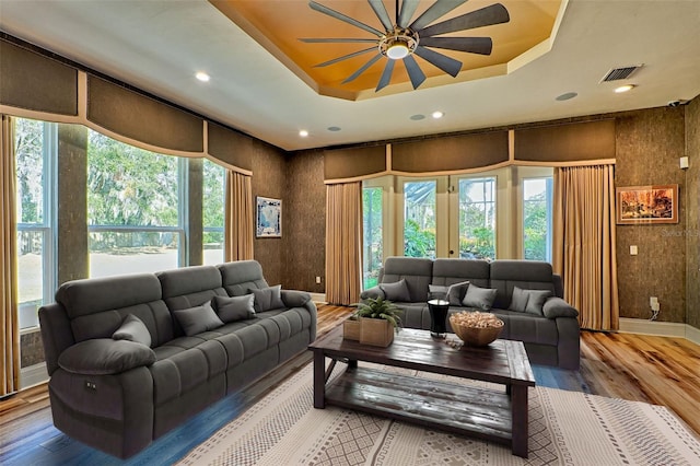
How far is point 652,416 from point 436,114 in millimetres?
3610

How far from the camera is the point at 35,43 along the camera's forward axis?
263 cm

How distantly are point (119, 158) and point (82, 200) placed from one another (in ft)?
2.13

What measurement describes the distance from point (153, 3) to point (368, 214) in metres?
4.01

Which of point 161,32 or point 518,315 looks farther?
point 518,315

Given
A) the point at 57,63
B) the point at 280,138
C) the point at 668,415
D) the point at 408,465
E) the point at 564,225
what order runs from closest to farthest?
the point at 408,465 < the point at 668,415 < the point at 57,63 < the point at 564,225 < the point at 280,138

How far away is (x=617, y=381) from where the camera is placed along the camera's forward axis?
2748 mm

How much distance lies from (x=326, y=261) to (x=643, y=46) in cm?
467

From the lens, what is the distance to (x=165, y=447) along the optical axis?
1912mm

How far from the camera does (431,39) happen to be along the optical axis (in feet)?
7.49

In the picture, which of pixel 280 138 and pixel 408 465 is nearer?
pixel 408 465

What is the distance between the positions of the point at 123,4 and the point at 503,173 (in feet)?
15.2

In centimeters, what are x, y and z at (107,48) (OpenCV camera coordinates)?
(-205, -156, 269)

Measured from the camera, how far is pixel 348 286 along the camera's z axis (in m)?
5.54

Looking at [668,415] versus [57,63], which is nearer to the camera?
[668,415]

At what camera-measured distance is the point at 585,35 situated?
2.47 metres

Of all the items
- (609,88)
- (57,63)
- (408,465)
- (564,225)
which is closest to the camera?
(408,465)

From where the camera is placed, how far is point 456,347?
2232 mm

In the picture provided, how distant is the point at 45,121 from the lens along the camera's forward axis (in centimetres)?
280

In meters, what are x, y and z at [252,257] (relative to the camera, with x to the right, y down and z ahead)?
(-1.57, 0.39, 5.11)

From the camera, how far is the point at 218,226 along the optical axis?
4.68m

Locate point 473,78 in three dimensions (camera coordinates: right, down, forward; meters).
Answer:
(1.26, -1.59, 3.27)

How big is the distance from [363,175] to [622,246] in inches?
148
